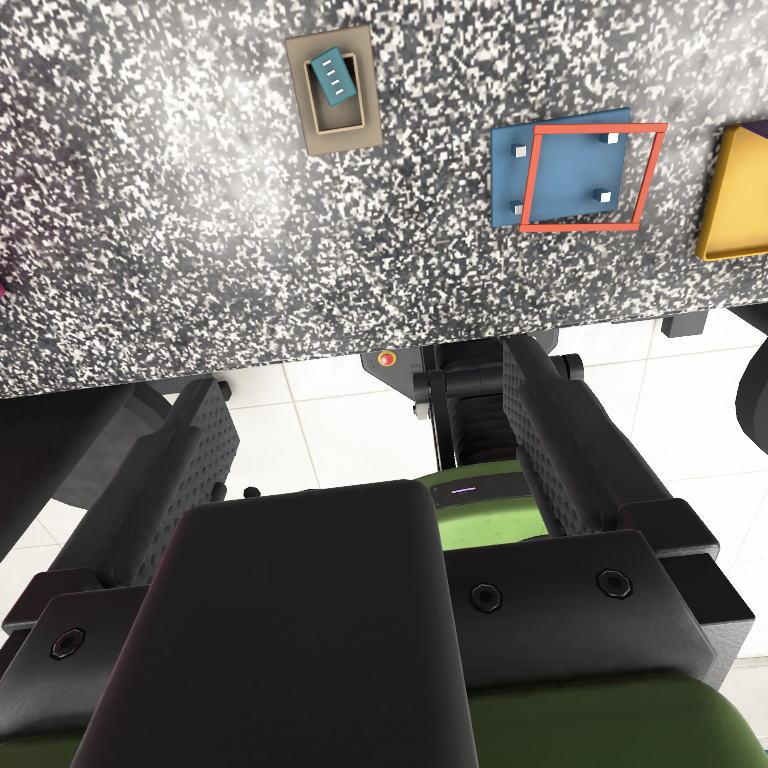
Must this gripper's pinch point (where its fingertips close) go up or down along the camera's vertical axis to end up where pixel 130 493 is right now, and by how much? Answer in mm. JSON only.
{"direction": "down", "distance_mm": 23}

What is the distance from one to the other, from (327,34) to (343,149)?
0.10 meters

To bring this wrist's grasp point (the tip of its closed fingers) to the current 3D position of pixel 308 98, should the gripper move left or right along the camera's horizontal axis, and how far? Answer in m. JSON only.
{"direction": "left", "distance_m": 0.067}

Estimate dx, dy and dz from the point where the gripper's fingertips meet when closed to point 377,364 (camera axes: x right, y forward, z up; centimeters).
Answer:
(-1.1, 107.2, 5.5)

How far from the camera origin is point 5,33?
0.42 metres

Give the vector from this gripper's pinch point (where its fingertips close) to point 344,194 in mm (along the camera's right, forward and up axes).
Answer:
(-37, 348, 212)

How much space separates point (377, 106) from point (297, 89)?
0.08 metres

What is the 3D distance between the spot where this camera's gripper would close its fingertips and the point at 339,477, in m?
1.69

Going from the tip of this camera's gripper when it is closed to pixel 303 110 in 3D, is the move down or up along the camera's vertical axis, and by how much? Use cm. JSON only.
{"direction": "up", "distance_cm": 27.4}

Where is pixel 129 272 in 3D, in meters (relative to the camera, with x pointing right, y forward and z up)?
(-0.306, 0.552, 0.134)

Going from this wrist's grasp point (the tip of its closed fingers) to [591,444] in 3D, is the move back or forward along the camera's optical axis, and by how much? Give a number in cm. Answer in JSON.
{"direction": "back", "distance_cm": 5.8}

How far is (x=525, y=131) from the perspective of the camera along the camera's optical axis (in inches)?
18.41

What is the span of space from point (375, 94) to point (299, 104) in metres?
0.07

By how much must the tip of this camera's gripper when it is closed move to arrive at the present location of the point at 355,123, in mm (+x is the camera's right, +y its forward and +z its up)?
(-22, 303, 265)

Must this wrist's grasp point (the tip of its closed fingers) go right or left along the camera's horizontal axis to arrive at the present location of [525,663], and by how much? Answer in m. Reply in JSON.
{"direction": "right", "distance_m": 0.024}

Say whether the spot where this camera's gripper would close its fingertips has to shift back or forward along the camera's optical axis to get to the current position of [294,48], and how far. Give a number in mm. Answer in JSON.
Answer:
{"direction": "forward", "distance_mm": 269}

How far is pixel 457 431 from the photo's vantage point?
2.542 ft

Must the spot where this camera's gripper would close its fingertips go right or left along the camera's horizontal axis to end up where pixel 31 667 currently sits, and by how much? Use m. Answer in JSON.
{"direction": "left", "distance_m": 0.043}

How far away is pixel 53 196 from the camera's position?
503 mm

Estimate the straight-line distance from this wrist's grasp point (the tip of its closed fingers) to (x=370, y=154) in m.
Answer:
0.41
